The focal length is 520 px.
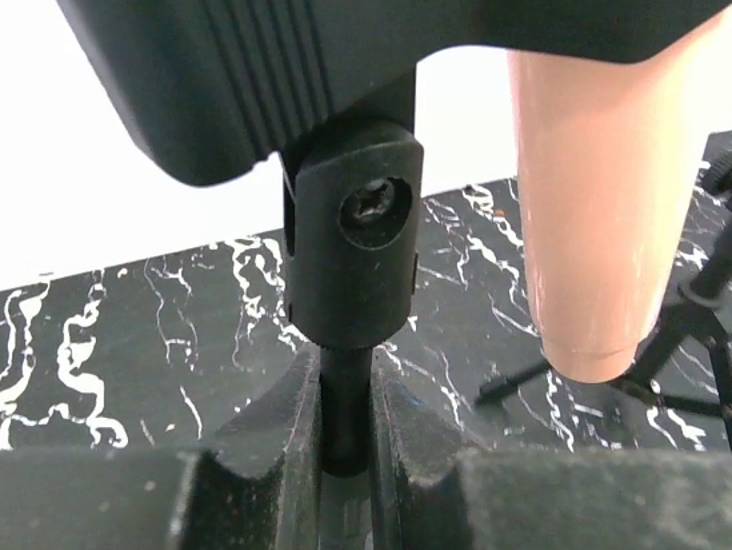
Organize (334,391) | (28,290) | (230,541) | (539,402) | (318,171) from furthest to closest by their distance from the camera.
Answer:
(28,290)
(539,402)
(334,391)
(318,171)
(230,541)

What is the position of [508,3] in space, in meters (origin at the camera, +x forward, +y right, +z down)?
(0.070, 0.019, -0.036)

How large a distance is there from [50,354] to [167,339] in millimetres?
74

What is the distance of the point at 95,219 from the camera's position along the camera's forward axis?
1.214 ft

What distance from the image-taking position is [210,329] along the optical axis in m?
0.354

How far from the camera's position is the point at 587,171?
0.305 ft

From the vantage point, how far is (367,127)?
0.080m

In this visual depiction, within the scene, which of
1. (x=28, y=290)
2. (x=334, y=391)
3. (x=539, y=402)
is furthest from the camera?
(x=28, y=290)

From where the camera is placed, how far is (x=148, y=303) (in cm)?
36.7

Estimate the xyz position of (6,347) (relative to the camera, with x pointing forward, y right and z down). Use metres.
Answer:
(0.332, -0.236, 0.048)

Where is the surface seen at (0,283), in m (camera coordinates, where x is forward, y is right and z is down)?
(0.368, -0.265, 0.006)

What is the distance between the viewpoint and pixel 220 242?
42.0 cm

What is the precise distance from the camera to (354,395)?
0.359 ft

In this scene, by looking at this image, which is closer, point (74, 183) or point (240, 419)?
point (240, 419)

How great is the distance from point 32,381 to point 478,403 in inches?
10.96

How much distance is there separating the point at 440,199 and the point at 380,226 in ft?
1.320

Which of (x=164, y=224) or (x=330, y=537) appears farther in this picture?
(x=164, y=224)

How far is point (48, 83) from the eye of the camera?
305mm

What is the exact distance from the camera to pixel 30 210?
0.347 metres

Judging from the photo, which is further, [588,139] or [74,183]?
[74,183]

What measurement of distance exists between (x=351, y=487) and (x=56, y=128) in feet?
1.027

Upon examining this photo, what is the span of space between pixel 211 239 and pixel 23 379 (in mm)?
166
